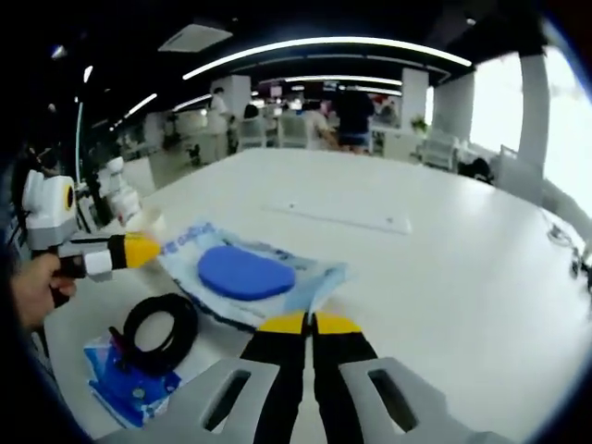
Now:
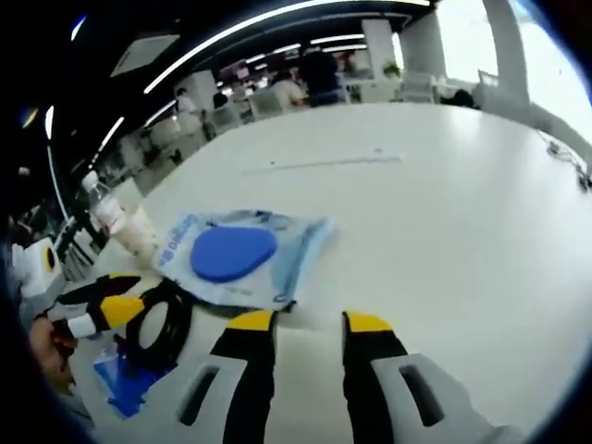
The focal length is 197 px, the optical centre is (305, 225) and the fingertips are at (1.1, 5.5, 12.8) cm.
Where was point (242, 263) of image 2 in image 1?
[257, 287]
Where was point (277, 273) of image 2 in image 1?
[292, 306]
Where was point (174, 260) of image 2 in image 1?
[178, 257]
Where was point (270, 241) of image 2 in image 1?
[289, 277]
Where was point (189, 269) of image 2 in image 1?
[194, 273]
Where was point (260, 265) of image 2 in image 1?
[276, 295]
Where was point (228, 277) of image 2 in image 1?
[240, 295]
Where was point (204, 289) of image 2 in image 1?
[209, 298]
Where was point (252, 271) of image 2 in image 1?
[266, 298]
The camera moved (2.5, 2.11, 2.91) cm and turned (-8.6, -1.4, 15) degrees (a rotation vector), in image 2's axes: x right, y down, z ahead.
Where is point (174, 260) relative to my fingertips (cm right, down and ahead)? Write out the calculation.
In image 1: (178, 257)
Lens distortion: too large to triangulate
Depth by eye ≈ 20.9 cm
Right of the camera ≈ -16.9 cm
Down from the camera ≈ 4.4 cm
From the fingertips = (right, down, depth) - fingertips = (-16.9, 4.4, 20.9) - (1.1, 5.5, 12.8) = (-18.0, -1.1, 8.1) cm
Between the fingers? no
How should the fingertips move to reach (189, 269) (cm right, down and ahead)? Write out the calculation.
In image 1: (194, 273)
Lens distortion: too large to triangulate
Depth by eye ≈ 19.3 cm
Right of the camera ≈ -13.4 cm
Down from the camera ≈ 5.0 cm
From the fingertips = (right, down, depth) - fingertips = (-13.4, 5.0, 19.3) - (1.1, 5.5, 12.8) = (-14.5, -0.5, 6.5) cm
Between the fingers? no
